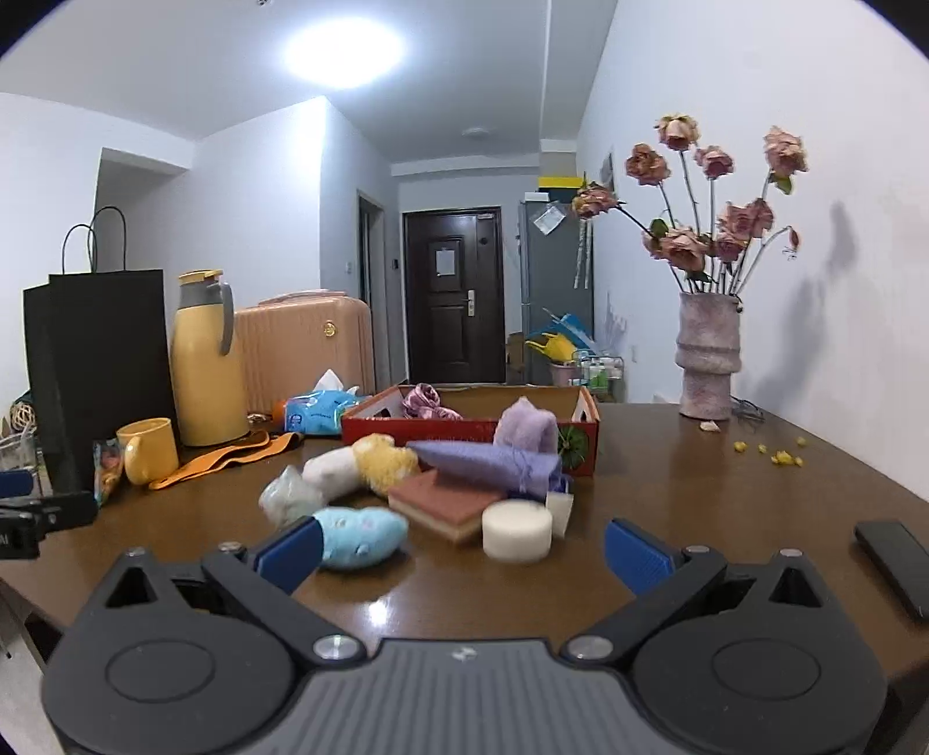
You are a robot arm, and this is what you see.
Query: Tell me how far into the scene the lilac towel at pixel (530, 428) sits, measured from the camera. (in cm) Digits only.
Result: 45
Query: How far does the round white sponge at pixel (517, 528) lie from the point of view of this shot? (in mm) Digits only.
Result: 344
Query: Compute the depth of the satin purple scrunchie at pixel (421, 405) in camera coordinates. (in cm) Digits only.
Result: 72
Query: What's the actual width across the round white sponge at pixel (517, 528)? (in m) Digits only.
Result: 0.06
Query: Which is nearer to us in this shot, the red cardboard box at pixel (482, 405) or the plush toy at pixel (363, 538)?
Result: plush toy
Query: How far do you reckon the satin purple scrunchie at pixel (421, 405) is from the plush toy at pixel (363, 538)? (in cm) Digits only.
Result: 40
